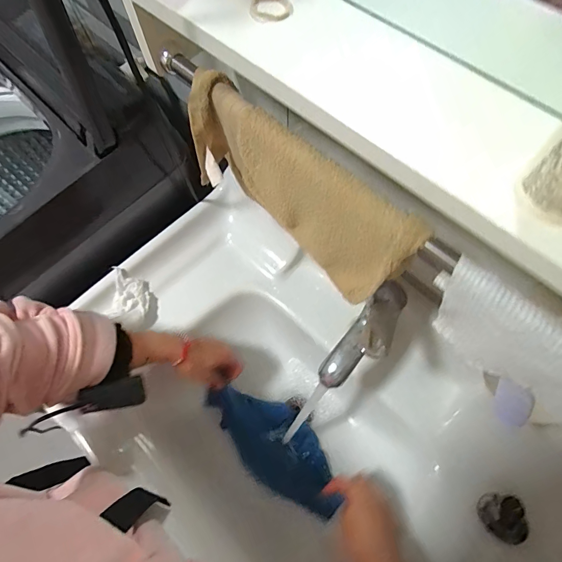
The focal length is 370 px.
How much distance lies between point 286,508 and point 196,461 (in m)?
0.16

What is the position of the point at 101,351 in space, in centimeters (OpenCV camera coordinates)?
(-20.2, 7.9, 41.1)

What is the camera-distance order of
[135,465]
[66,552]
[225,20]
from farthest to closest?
[135,465] > [225,20] > [66,552]

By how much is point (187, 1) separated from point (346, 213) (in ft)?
0.73

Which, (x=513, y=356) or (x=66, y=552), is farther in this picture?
(x=513, y=356)

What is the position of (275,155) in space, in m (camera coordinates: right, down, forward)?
(-0.006, -0.120, 0.351)

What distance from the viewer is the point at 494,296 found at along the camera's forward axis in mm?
272

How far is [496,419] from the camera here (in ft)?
1.64

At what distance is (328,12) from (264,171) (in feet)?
0.48

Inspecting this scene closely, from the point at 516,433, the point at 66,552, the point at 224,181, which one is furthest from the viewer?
the point at 224,181

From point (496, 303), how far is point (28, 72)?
795 mm

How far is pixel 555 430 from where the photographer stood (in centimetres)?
45.8

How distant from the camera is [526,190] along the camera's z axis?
0.21m

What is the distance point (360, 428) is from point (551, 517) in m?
0.27

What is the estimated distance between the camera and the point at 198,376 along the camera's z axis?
0.53m

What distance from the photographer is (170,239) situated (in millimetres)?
621

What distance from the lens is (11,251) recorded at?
2.026ft

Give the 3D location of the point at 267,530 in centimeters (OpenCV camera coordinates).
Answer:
(-2.1, 38.0, 55.7)

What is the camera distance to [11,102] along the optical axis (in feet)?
2.45

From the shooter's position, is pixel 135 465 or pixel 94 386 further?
pixel 135 465

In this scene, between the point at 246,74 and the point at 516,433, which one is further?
the point at 516,433

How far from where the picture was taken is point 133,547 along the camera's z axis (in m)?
0.30

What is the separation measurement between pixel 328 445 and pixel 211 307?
12.46 inches
